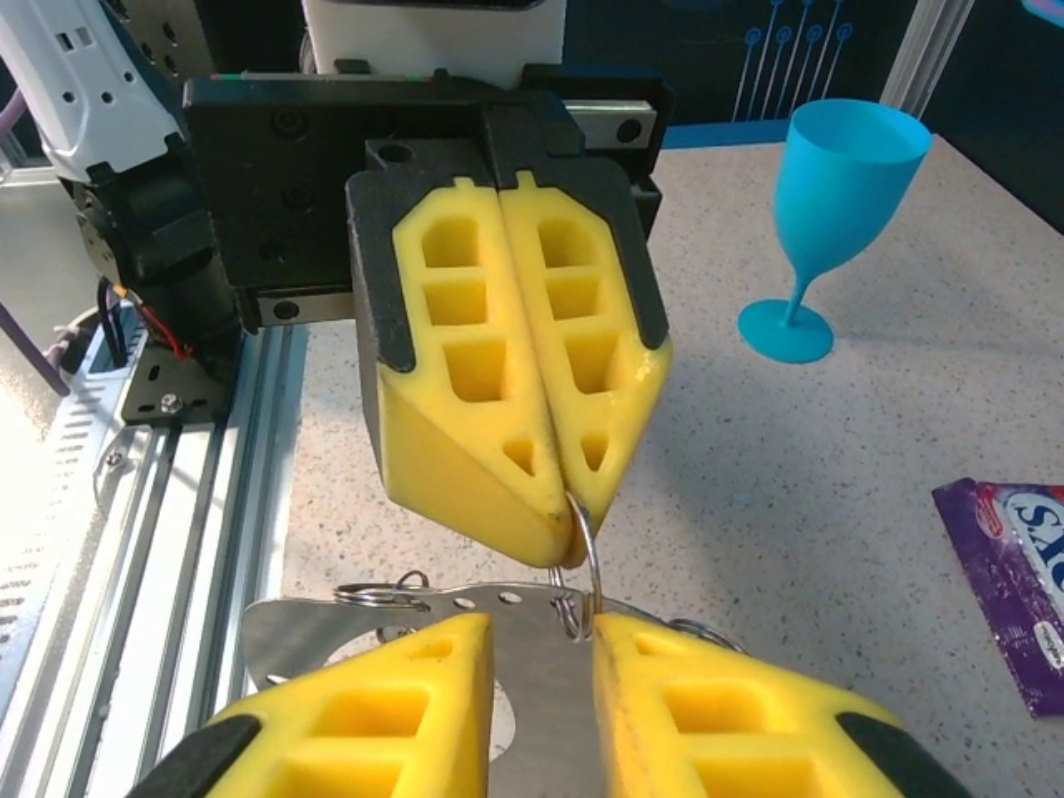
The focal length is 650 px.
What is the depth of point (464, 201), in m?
0.115
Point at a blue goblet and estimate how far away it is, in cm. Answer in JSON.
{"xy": [858, 170], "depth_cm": 37.4}
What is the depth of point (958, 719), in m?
0.323
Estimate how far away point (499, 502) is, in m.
0.103
